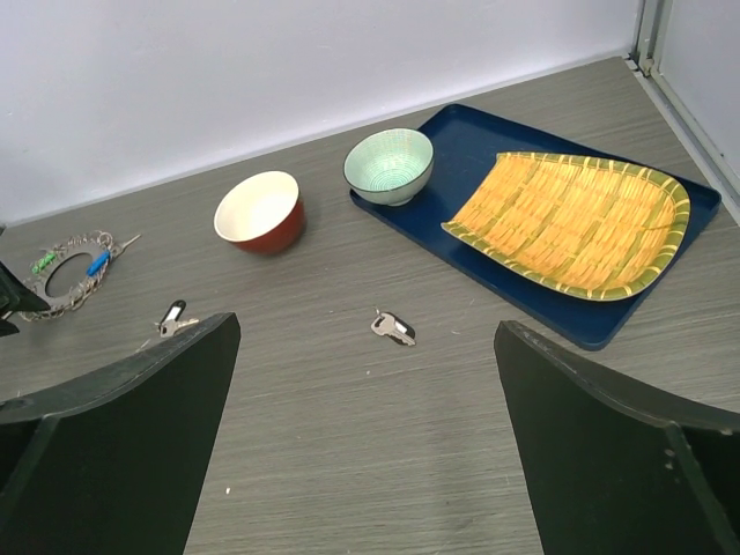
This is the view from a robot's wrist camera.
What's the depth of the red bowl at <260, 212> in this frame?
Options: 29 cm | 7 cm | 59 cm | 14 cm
59 cm
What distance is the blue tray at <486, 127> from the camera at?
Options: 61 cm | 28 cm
61 cm
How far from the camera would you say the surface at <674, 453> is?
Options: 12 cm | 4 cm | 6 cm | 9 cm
6 cm
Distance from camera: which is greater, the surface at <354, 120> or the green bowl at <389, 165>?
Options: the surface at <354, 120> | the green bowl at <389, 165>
the surface at <354, 120>
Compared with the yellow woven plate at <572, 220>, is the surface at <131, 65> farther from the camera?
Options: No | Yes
Yes
